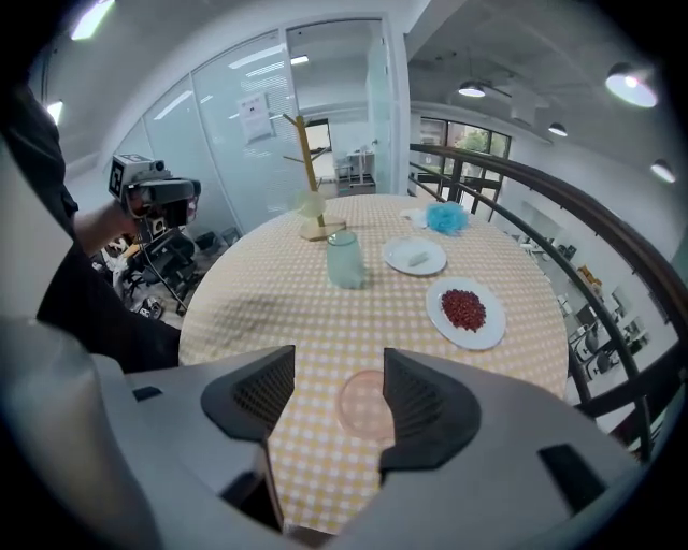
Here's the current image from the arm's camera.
Checking: how far is the pink cup at (361, 402) from my camera right now, in inches? No need to be exact. Tell me briefly.
About 7 inches from the camera.

Point (258, 221) vs point (406, 274): how much deeper into the scene is the first, in inches? No need to be exact. Answer in a sentence.
Point (258, 221) is 65 inches farther back.

In this picture, how far from the camera is point (335, 275), in inches? No need to be exact. Answer in a sentence.
It's 13 inches away.

